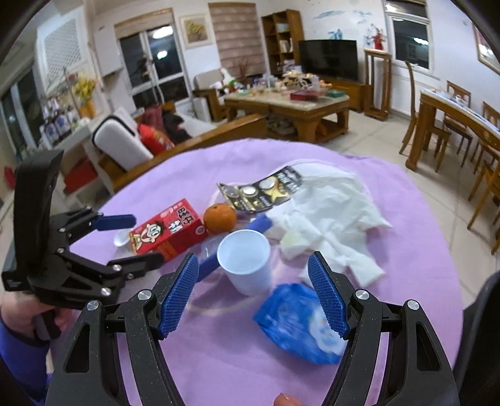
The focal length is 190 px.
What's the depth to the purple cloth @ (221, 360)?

I'd estimate 12.3 centimetres.

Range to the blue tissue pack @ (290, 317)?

About 13.0 centimetres.

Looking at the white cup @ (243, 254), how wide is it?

Around 3.7 centimetres, I'd say.

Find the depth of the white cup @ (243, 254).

Roughly 14.9 centimetres from the viewpoint.

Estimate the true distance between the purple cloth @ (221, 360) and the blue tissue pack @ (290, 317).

My estimate is 6.9 centimetres.

